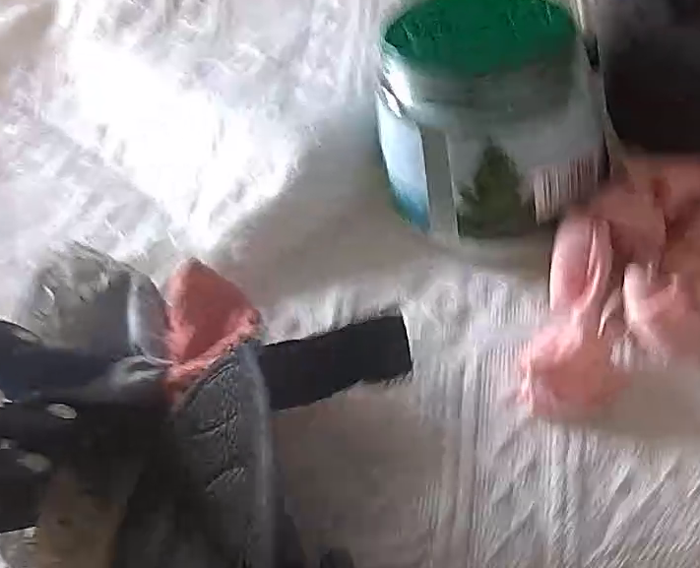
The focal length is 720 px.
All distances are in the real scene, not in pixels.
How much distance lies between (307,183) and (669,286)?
5.64 inches

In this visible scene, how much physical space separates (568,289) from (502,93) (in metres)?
0.065

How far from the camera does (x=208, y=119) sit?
0.316 m

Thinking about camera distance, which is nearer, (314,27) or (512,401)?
(512,401)

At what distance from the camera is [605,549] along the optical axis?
0.615 ft

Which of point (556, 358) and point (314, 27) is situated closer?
point (556, 358)

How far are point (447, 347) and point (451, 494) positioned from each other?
0.055 m

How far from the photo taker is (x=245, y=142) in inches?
11.83

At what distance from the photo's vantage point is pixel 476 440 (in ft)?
0.719

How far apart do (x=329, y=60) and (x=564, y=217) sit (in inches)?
5.04

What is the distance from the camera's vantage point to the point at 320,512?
210mm

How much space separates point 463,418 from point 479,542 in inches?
1.66

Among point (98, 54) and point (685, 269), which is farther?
point (98, 54)

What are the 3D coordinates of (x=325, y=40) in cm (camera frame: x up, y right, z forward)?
(11.0, -0.9, 31.4)

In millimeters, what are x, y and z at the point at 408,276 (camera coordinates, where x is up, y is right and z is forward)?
(3, 21, 268)

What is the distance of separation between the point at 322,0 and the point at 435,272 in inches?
6.08

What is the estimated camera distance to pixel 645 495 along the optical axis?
19.5 centimetres

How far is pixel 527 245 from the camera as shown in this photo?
0.249m

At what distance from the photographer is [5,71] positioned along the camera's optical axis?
42.1cm

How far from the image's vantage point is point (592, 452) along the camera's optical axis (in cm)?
20.8

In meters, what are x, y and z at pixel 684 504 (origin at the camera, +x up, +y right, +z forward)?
(-0.061, 0.101, 0.191)
